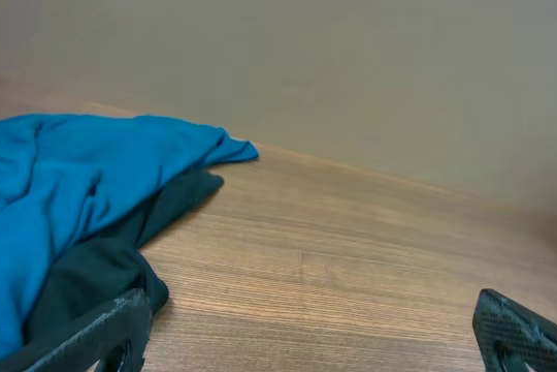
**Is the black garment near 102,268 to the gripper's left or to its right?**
Left.

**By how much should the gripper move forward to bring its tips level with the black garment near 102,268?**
About 0.12 metres.

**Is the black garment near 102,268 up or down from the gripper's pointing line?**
Down.

